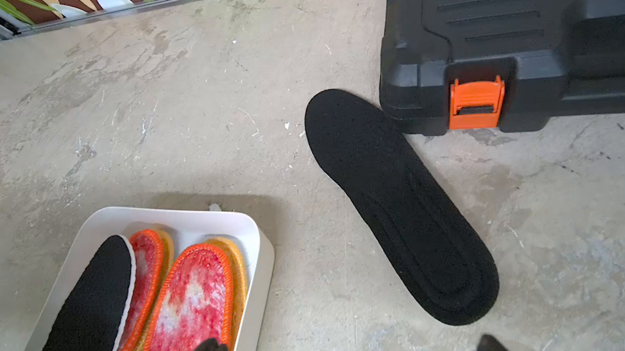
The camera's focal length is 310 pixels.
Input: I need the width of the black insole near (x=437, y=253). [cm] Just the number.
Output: 6.6
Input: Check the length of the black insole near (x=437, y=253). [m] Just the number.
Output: 0.237
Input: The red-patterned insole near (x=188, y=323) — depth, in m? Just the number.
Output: 0.243
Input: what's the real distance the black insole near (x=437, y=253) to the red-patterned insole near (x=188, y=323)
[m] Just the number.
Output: 0.202
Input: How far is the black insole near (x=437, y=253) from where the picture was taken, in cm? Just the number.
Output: 23.4
